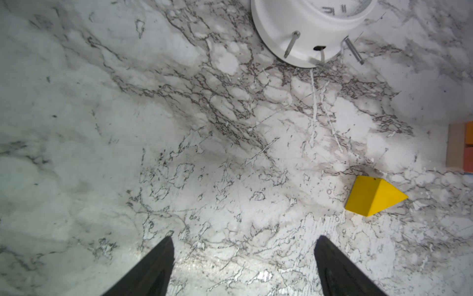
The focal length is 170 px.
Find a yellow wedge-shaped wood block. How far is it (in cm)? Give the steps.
Position in the image: (373, 195)
Endpoints: (372, 214), (384, 180)
Apparent span = √((384 − 372)² + (214 − 180)²) = 36 px
True span ≈ 3.5 cm
Distance from the camera = focal length × true span ÷ apparent span = 170 × 3.5 ÷ 36 = 16.5 cm
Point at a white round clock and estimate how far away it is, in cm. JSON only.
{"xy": [304, 29], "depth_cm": 14.4}
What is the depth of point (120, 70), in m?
0.148
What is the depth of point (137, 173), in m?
0.147
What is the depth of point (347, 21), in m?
0.136
